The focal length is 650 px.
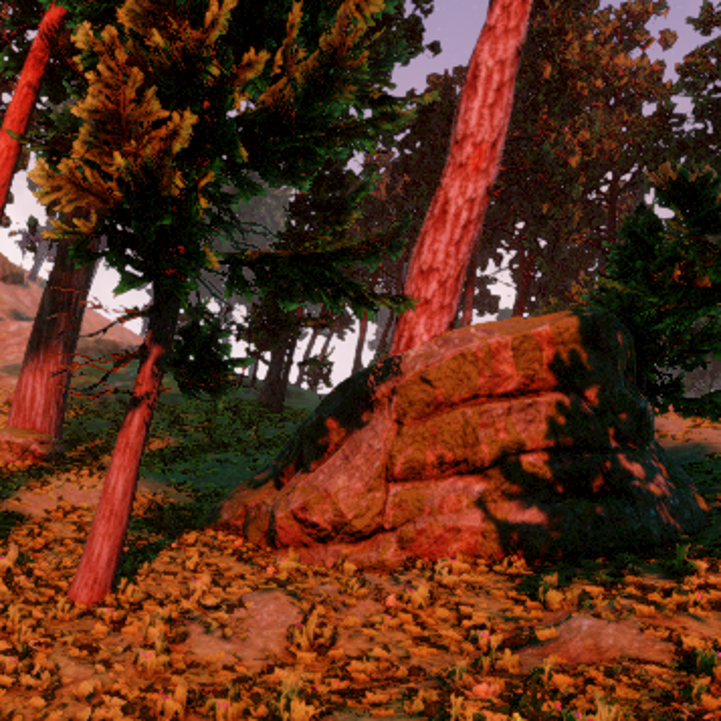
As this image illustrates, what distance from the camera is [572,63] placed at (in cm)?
4200

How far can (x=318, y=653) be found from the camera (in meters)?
8.74

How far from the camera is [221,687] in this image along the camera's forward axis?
751 cm

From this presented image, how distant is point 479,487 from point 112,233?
8.54 metres

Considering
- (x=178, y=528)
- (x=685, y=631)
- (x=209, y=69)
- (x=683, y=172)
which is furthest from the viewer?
(x=683, y=172)

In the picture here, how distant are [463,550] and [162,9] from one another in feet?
35.3

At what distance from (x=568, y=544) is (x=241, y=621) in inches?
275

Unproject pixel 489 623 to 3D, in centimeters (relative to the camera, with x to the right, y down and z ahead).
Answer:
(185, 389, 931)

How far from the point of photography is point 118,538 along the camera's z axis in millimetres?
11071

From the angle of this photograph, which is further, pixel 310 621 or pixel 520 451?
pixel 520 451

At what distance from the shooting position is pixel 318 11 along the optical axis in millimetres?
11900

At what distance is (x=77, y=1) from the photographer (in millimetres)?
12893

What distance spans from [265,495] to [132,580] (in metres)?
4.32

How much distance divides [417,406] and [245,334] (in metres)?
35.2

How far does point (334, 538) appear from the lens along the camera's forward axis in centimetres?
1374

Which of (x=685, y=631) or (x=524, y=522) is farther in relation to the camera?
(x=524, y=522)

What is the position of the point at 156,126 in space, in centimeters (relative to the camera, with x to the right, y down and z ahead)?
(-344, -377, 1099)

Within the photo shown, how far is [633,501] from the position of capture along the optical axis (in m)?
13.7

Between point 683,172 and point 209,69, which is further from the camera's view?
point 683,172

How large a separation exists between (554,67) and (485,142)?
30.4 meters

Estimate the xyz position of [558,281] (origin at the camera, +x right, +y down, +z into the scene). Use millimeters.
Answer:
(17782, -6593, 64774)

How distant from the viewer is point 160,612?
876 cm

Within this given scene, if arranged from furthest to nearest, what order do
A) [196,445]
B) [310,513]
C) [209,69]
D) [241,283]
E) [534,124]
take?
[534,124], [196,445], [310,513], [241,283], [209,69]
